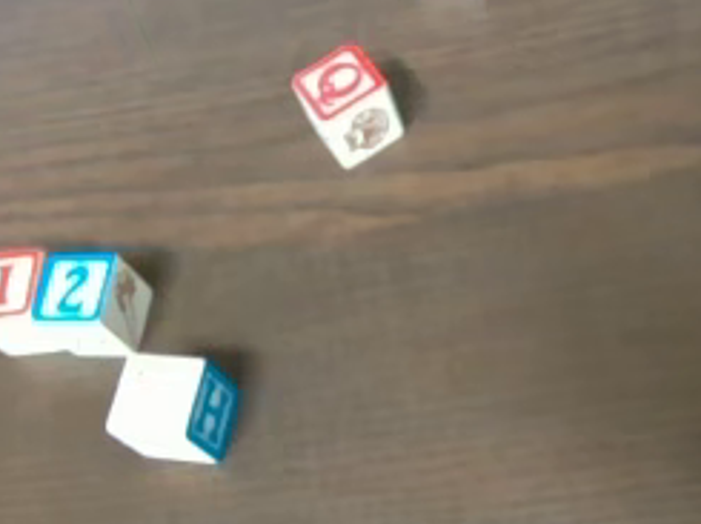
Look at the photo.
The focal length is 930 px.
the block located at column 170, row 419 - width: 0.04 meters
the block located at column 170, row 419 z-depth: 0.32 meters
